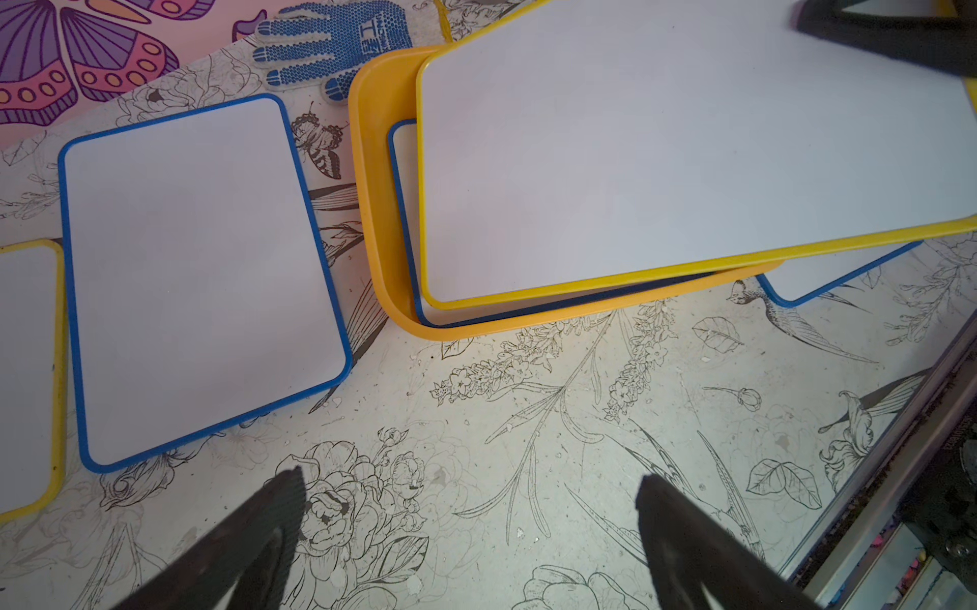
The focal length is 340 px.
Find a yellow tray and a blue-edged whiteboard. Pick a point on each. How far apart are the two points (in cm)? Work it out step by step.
Yellow tray: pixel (381, 94), depth ≈ 31.8 cm
Blue-edged whiteboard: pixel (208, 333), depth ≈ 29.6 cm
Gap in the image plane ≈ 25.1 cm
Depth gap = 31.8 - 29.6 = 2.2 cm
Straight-line distance = √(gap in the image plane² + depth gap²) = √(25.1² + 2.2²) = 25.2 cm
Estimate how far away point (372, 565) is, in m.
0.260
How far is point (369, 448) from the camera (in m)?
0.282
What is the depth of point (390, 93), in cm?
32.2
